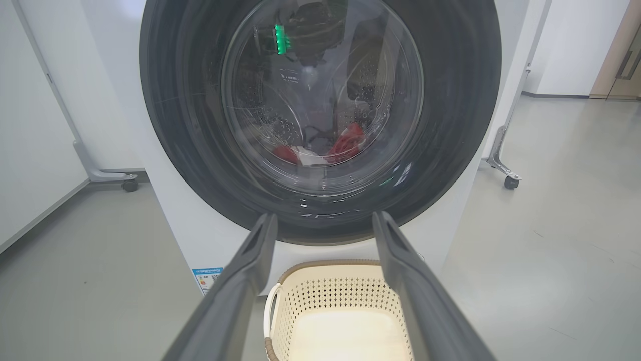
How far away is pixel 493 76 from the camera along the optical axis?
0.298m

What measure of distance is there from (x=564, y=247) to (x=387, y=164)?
2.394 ft

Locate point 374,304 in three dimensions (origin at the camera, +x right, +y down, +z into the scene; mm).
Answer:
(117, 265, 514)

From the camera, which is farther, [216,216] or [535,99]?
[535,99]

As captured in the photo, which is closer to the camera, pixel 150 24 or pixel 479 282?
pixel 150 24

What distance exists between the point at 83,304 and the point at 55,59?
0.737 meters

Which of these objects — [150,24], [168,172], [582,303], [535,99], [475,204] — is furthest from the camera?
[535,99]

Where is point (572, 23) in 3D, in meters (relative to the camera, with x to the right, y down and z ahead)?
(2.412, -1.464, 2.170)

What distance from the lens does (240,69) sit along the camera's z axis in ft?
1.129

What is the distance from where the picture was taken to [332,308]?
0.523 metres

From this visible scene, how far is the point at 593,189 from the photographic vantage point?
0.978m

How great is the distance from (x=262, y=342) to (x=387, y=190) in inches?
15.36

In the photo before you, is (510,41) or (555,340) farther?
(555,340)

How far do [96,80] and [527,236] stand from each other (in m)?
1.445

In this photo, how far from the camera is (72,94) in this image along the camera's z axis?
0.778 metres

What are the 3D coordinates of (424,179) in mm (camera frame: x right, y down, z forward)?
(161, 5, 373)

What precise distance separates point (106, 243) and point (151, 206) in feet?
0.617

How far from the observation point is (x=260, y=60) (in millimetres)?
355

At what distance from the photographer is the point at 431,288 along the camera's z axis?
6.4 cm

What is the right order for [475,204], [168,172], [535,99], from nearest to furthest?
1. [168,172]
2. [475,204]
3. [535,99]

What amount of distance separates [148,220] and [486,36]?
3.255 ft

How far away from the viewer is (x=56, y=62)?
725mm

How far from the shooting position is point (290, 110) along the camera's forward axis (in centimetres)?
43.4
